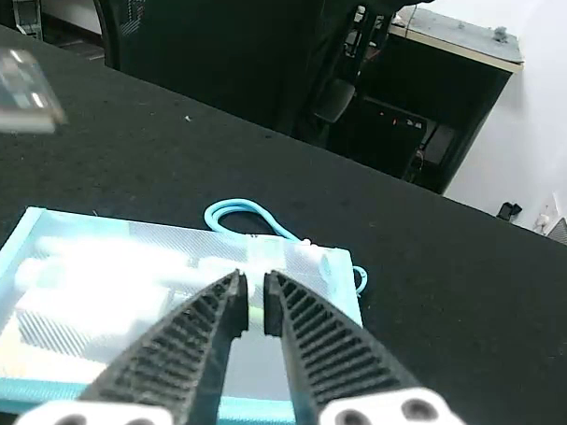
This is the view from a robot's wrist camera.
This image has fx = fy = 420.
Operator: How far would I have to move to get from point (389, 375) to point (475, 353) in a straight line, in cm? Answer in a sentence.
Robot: The segment joining point (389, 375) and point (475, 353) has a length of 23.4cm.
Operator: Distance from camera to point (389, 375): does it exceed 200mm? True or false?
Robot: false
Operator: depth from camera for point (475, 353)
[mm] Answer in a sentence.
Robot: Point (475, 353) is at a depth of 286mm.
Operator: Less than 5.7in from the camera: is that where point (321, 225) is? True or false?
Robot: false
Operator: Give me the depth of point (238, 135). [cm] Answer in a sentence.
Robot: Point (238, 135) appears at a camera distance of 44.8cm.
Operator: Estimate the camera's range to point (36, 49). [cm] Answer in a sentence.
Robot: From the lens, point (36, 49) is about 50.9cm away.
